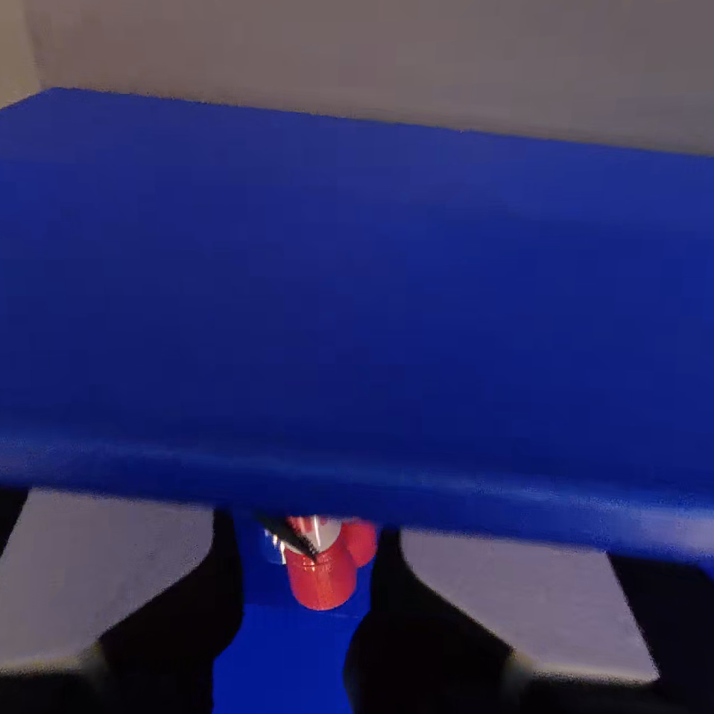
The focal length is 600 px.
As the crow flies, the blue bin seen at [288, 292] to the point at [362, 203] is 2.7 centimeters.
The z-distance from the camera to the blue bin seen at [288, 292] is 6.0 centimeters.
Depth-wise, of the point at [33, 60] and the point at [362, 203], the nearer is the point at [362, 203].
